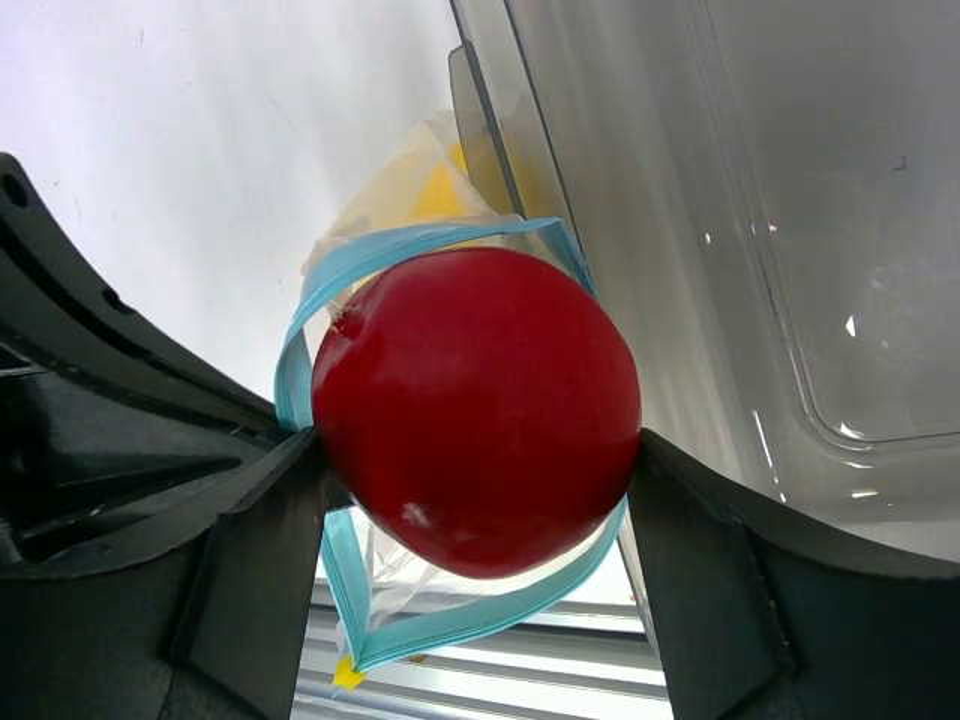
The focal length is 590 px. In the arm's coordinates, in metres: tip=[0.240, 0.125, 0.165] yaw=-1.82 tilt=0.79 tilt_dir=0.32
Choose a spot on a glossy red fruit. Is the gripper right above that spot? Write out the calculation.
Glossy red fruit: at (473, 377)
Going straight down, the gripper lands at: (479, 442)
Offset right in the picture ≈ 0.015 m
Offset up in the picture ≈ 0.025 m
Picture right, in the arm's axes = (cos(yaw), sin(yaw)) = (cos(-1.82), sin(-1.82)) = (-0.247, -0.969)
Picture up, in the arm's axes = (-sin(yaw), cos(yaw)) = (0.969, -0.247)
Move = offset right × picture right + offset up × picture up = 0.015 × (-0.247, -0.969) + 0.025 × (0.969, -0.247) = (0.021, -0.021) m
New position = tip + move = (0.240, 0.125) + (0.021, -0.021) = (0.261, 0.104) m
Length of the move = √(0.021² + (-0.021)²) = 0.030 m
Lined up (within 0.02 m)? 0.030 ≥ 0.02, so no
